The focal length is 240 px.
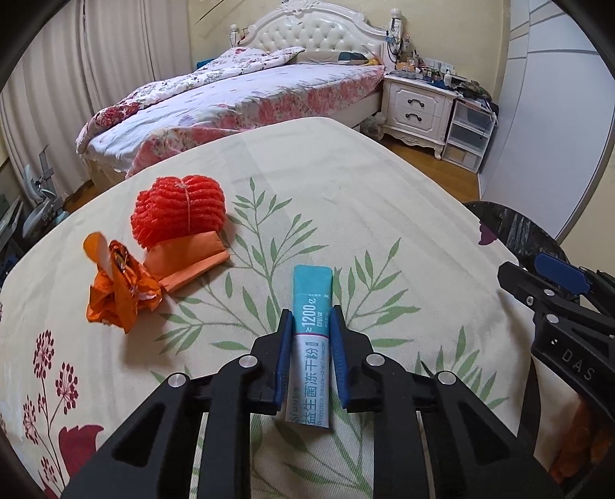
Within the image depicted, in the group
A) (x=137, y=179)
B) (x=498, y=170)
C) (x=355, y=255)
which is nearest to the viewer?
(x=355, y=255)

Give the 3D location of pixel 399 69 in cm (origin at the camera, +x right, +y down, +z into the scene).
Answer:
(71.1, -151.9, 133.7)

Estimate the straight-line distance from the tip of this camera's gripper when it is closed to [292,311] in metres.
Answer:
0.011

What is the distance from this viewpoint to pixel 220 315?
13.2cm

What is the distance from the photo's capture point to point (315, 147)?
0.258 metres

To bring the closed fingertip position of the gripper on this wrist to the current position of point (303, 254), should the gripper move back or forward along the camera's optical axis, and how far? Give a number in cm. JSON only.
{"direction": "forward", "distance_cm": 2.9}

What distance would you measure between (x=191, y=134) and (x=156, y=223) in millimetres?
415

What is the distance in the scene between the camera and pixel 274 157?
0.813ft

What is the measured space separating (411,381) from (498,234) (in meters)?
0.377

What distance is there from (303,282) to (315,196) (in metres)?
0.091

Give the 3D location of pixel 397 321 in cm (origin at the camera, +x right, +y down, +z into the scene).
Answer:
(4.9, 3.6, 12.6)

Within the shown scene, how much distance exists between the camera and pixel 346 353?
0.273 ft

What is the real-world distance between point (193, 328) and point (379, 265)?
0.125 metres

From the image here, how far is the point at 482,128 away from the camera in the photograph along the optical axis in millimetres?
1163

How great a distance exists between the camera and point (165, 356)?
0.113 m

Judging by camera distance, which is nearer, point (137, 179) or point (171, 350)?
point (171, 350)

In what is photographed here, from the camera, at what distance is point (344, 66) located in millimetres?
1227

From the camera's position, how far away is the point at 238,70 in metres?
1.107

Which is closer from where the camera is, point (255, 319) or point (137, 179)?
point (255, 319)

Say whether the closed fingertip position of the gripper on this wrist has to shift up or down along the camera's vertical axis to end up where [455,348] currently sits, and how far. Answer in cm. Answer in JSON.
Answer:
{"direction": "down", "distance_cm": 1.8}

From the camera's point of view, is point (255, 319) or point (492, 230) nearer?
point (255, 319)

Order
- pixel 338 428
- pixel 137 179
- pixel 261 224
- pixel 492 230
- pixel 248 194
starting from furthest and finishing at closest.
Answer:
pixel 492 230 > pixel 137 179 > pixel 248 194 > pixel 261 224 > pixel 338 428

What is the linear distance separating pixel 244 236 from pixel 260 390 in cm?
12.5

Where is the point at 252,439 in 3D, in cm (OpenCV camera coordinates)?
(-2.9, 8.9, 8.8)

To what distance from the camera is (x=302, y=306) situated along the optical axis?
4.92 inches

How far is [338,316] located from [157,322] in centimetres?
11.7

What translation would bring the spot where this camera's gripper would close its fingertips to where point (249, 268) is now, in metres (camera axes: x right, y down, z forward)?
(-0.041, -0.028, 0.023)
